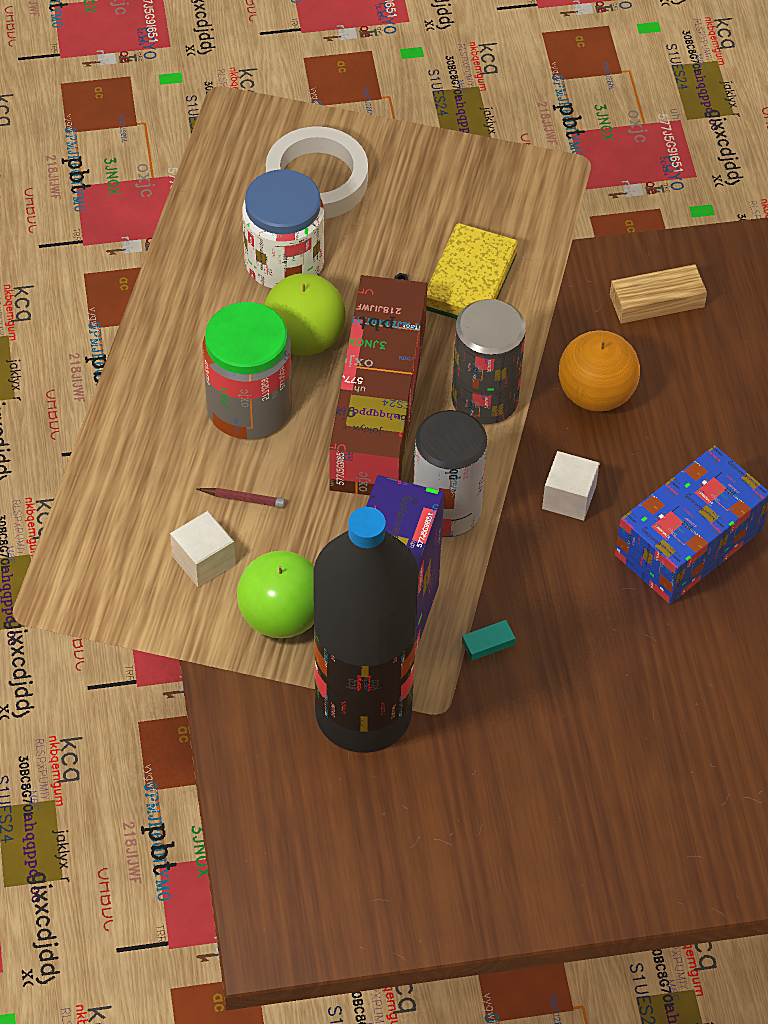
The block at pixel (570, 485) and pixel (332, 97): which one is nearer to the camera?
block at pixel (570, 485)
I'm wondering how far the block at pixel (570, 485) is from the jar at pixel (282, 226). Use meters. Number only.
0.4
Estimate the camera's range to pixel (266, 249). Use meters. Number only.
2.6
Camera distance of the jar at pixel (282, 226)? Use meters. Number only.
2.6
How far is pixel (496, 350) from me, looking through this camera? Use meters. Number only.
2.5
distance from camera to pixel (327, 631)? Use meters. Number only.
2.2
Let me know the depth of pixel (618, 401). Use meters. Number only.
2.5
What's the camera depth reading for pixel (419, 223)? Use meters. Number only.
2.7
